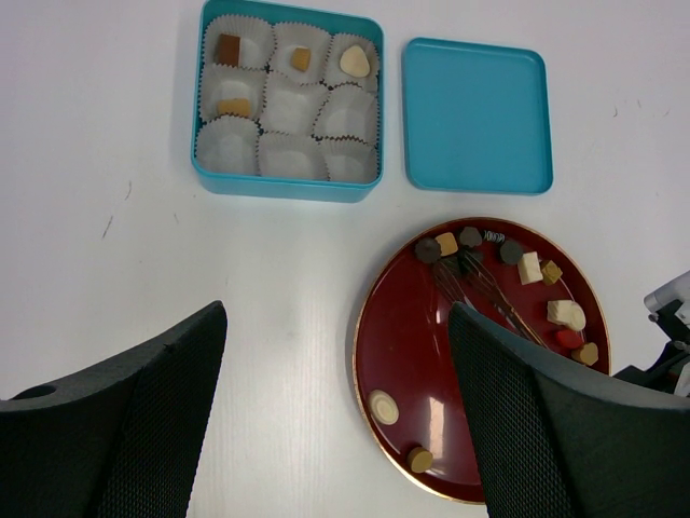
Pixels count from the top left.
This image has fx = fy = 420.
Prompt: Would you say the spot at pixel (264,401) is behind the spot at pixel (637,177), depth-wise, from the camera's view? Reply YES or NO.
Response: NO.

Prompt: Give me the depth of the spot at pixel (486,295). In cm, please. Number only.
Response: 48.1

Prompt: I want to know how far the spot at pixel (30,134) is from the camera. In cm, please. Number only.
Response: 41.2

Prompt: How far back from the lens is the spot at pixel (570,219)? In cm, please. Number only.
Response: 52.0

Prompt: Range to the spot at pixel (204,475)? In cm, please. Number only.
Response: 40.6

